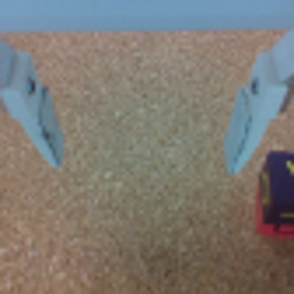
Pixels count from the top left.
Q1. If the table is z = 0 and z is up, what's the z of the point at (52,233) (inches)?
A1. 0.0 inches.

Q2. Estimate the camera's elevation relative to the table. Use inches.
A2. 10.8 inches.

